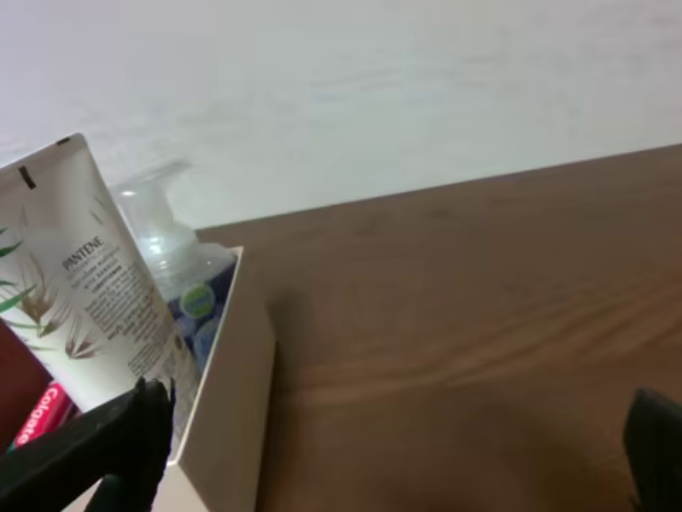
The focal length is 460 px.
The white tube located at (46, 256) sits 15.6 cm from the gripper's fingertips.
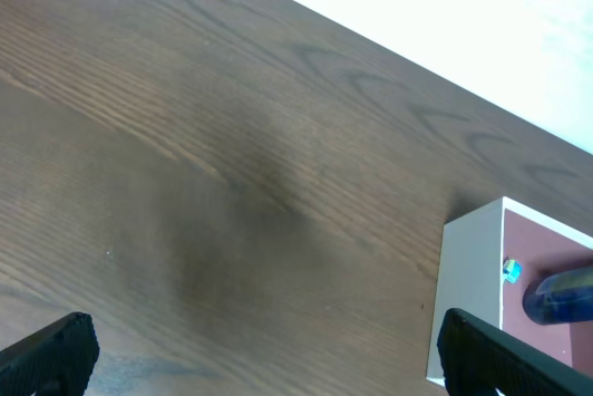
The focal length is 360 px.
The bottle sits 42.8 cm from the gripper's fingertips.
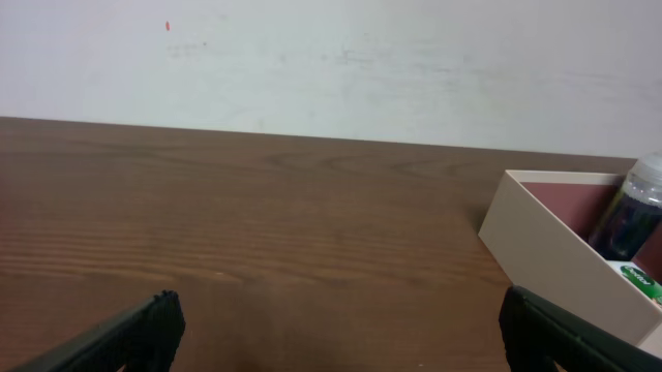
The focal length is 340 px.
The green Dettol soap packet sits 38.6 cm from the gripper's fingertips.
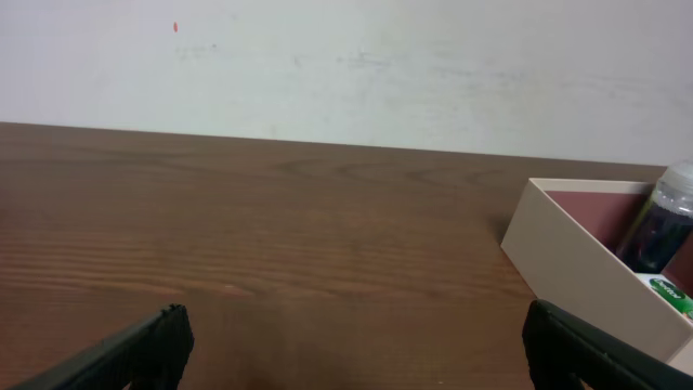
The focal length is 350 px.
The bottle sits 40.4 cm from the gripper's fingertips.
